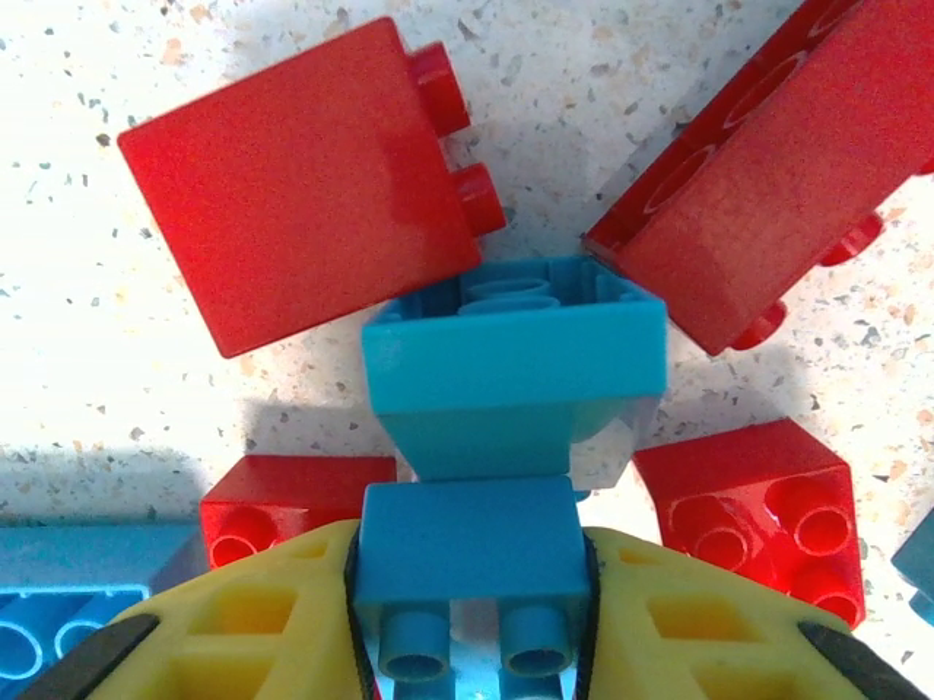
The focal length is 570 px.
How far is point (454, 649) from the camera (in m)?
0.077
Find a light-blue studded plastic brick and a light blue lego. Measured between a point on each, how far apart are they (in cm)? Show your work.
Light-blue studded plastic brick: at (477, 562), depth ≈ 7.4 cm
Light blue lego: at (501, 365), depth ≈ 6.0 cm
Offset in the image plane ≈ 2.6 cm
Depth offset = 7.4 - 6.0 = 1.4 cm
Total distance = √(offset in the image plane² + depth offset²) = √(2.6² + 1.4²) = 3.0 cm
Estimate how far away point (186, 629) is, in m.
0.062
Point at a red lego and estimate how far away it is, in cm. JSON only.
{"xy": [766, 190], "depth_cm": 6.8}
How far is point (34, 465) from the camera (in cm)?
12.0
